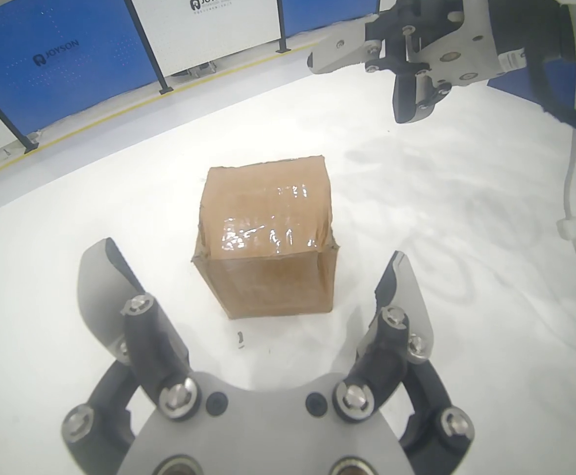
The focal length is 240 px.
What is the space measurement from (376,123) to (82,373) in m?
0.428

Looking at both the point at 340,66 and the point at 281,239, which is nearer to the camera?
the point at 281,239

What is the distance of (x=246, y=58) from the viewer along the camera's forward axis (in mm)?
2668

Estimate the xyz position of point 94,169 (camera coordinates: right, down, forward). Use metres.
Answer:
(-0.312, -0.111, 0.348)

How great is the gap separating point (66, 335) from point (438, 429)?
264 mm

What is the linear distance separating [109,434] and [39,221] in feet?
1.221

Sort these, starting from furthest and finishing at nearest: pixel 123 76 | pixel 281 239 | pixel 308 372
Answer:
pixel 123 76 → pixel 308 372 → pixel 281 239

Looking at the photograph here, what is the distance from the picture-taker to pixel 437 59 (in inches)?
6.12

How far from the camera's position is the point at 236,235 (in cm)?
11.9

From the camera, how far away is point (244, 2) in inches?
87.43

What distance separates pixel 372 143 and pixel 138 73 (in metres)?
2.910

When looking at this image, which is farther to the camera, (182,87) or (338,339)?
(182,87)

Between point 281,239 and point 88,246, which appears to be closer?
point 281,239

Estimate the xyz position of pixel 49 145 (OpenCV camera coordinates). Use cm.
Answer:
(-240.4, -93.6, 207.9)

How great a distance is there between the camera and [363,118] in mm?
351

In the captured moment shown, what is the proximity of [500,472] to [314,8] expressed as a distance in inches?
146.61

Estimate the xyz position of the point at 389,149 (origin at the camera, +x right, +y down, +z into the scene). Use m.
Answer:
(0.125, -0.109, 0.298)

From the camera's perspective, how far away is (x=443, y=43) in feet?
0.468

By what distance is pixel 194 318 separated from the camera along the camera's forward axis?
182 millimetres

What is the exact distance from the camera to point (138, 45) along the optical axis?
6.608 ft

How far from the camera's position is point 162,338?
71mm

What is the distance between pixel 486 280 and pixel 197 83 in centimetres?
307.7

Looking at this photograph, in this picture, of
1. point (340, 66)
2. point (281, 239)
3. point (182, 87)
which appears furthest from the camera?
point (182, 87)
